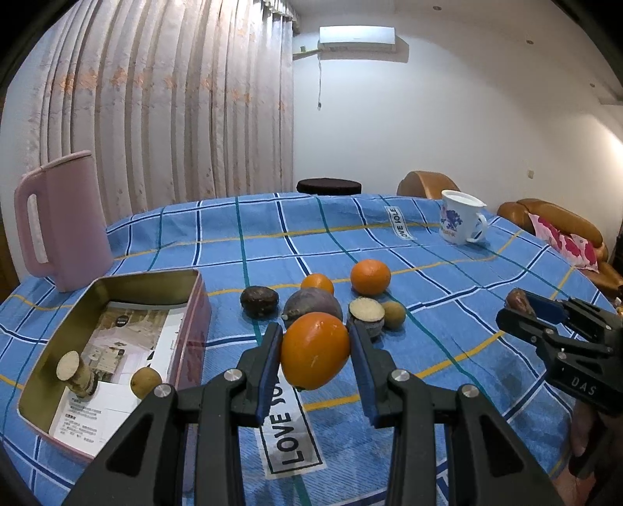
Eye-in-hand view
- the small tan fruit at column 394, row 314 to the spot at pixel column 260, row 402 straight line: 174 millimetres.
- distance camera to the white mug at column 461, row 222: 409 millimetres.
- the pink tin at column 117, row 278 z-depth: 203 millimetres.
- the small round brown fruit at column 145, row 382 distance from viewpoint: 124 millimetres.
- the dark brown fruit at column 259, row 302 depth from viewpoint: 224 millimetres.
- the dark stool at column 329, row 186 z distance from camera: 2074 millimetres.
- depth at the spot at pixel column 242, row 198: 441 millimetres.
